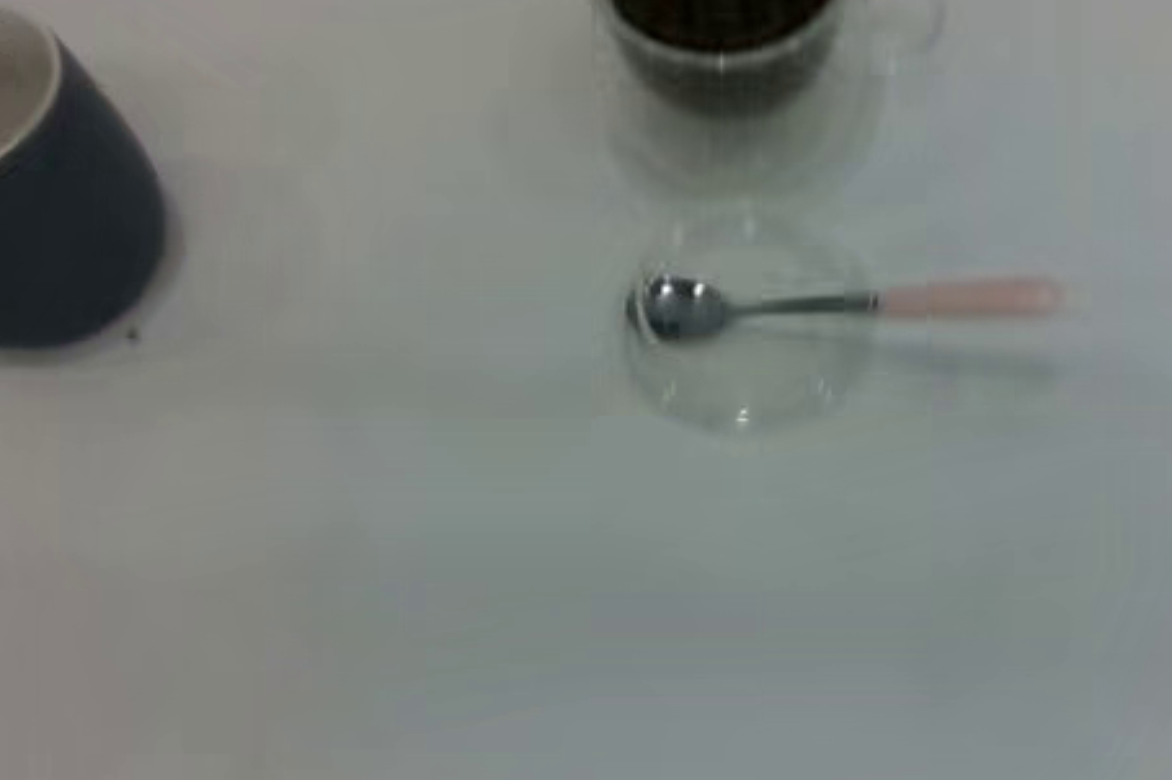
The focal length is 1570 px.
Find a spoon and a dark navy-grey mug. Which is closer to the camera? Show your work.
Spoon: pixel (685, 311), depth ~ 54.5 cm
Dark navy-grey mug: pixel (47, 187), depth ~ 49.5 cm
Depths: 49.5 < 54.5
Closer to the camera: dark navy-grey mug
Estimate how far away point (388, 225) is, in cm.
56.8
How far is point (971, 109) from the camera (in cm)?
57.9
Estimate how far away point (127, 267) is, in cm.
54.3
